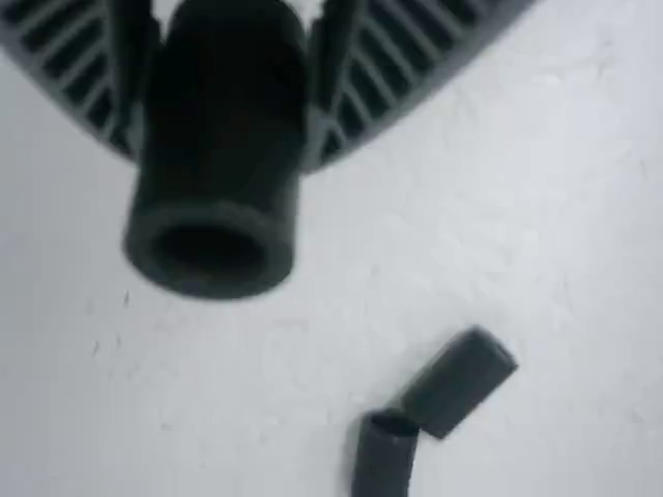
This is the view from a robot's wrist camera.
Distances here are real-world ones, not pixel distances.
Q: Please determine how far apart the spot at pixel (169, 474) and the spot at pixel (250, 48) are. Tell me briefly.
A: 255 millimeters or so.
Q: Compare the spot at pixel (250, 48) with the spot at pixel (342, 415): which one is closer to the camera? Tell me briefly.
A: The spot at pixel (250, 48), it seems.
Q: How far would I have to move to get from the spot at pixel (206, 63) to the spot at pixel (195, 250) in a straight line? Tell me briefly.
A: Roughly 24 millimeters in a straight line.
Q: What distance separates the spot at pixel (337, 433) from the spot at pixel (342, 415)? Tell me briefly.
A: I'd say 9 millimeters.
